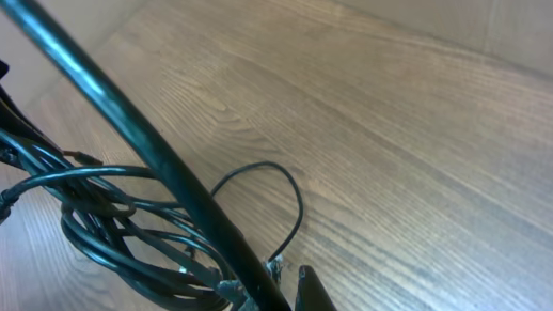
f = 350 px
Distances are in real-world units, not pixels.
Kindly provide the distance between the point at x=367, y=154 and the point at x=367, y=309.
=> 17.1 cm
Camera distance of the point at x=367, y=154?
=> 40.9 cm
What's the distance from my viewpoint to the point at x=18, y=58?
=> 76.7 cm
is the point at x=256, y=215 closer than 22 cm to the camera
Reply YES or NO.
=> NO
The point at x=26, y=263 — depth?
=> 54.6 cm
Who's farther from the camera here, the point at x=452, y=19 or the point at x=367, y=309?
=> the point at x=452, y=19
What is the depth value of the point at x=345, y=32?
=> 53.0 cm
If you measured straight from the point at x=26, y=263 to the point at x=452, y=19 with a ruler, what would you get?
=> 70.0 cm
